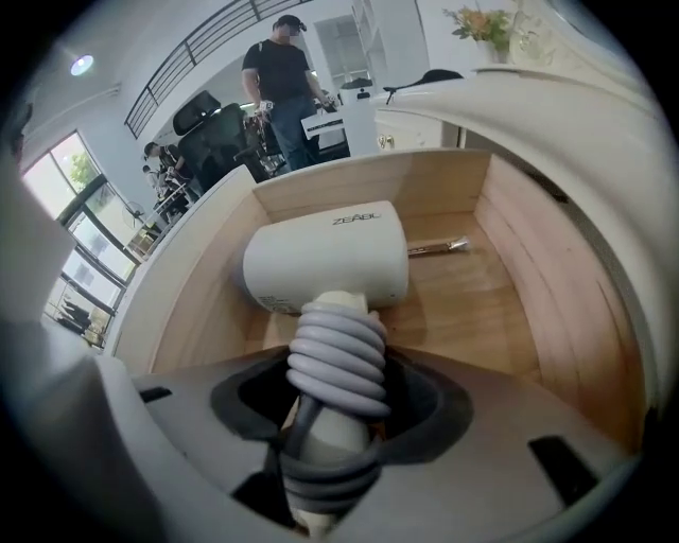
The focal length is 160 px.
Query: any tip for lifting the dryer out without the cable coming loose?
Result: grip it gently, keep the cord wrapped
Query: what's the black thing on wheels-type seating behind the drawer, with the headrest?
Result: an office chair
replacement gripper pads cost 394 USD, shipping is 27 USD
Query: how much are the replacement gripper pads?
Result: 394 USD
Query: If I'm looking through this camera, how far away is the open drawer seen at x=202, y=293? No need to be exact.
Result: 101mm.
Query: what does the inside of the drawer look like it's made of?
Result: It looks like light-coloured wood.
